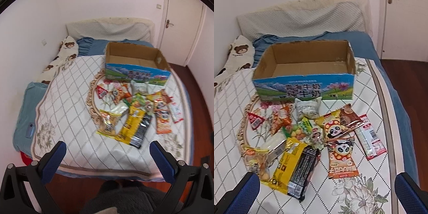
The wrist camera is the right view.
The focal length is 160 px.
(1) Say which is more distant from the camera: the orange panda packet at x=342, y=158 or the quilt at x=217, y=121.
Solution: the quilt
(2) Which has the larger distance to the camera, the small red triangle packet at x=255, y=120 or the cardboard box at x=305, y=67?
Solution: the cardboard box
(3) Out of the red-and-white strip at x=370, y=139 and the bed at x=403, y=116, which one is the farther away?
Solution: the bed
